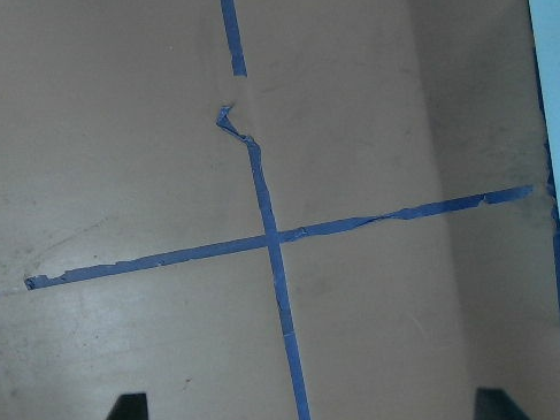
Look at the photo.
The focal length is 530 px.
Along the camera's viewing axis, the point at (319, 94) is 42.7 cm out.
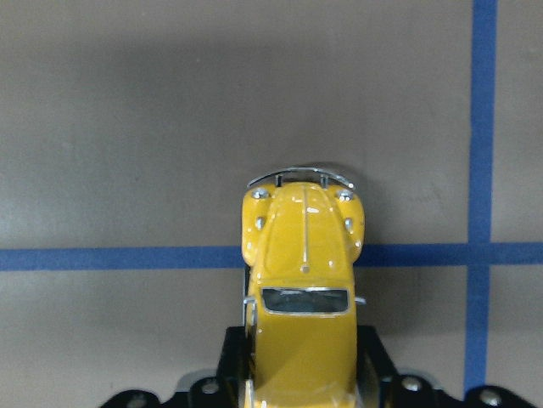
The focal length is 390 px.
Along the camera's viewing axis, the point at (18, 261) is 17.7 cm out.
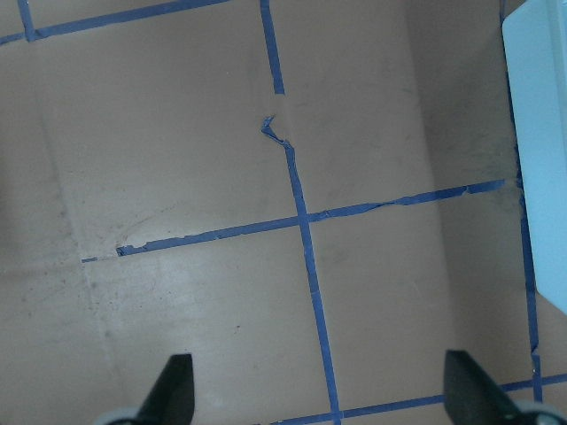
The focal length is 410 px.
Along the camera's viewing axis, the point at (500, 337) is 46.9 cm out.
